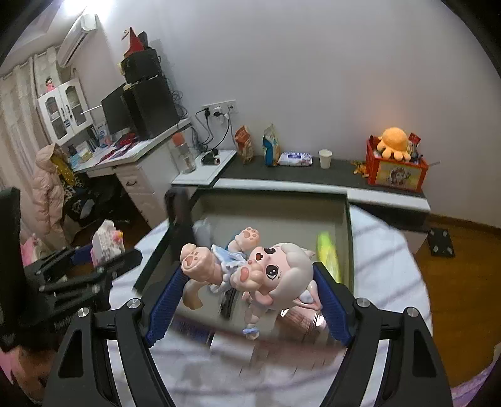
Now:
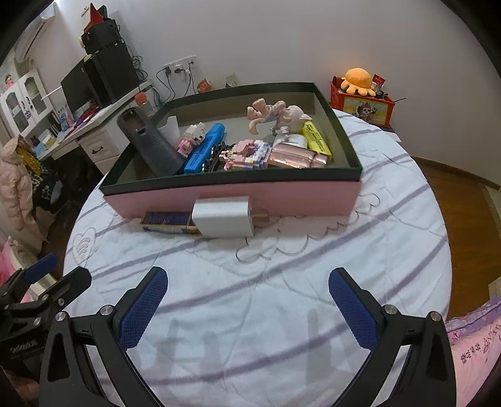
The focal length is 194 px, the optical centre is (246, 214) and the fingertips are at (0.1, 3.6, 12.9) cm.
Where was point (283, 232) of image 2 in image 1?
[278, 362]
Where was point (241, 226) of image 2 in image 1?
[246, 359]
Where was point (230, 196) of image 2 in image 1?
[241, 338]
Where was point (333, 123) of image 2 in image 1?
[349, 254]
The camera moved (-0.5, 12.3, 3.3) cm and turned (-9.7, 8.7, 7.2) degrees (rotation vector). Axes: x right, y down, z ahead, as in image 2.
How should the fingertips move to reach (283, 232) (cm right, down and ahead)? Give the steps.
In image 1: (278, 362)
Lens distortion: too large to triangulate
Depth by eye ≈ 17.7 cm
Right of the camera = (x − centre x) × depth ÷ focal length = (283 − 246) × 17.7 ÷ 194 = 3.4 cm
Down from the camera = (y − centre y) × depth ÷ focal length = (232 − 214) × 17.7 ÷ 194 = 1.6 cm
Offset = (right, down, depth) − fingertips = (3.4, 1.6, 17.7) − (0.1, 3.6, 12.9) = (3.3, -2.0, 4.8) cm
Between the fingers? no
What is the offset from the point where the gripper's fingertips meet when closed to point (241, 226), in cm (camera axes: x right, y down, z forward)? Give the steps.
In image 1: (246, 359)
Lens distortion: too large to triangulate
Depth by eye ≈ 16.7 cm
Right of the camera = (x − centre x) × depth ÷ focal length = (241 − 246) × 16.7 ÷ 194 = -0.4 cm
Down from the camera = (y − centre y) × depth ÷ focal length = (226 − 214) × 16.7 ÷ 194 = 1.0 cm
Offset = (right, down, depth) − fingertips = (-0.4, 1.0, 16.7) − (0.1, 3.6, 12.9) = (-0.5, -2.6, 3.8) cm
Between the fingers? no
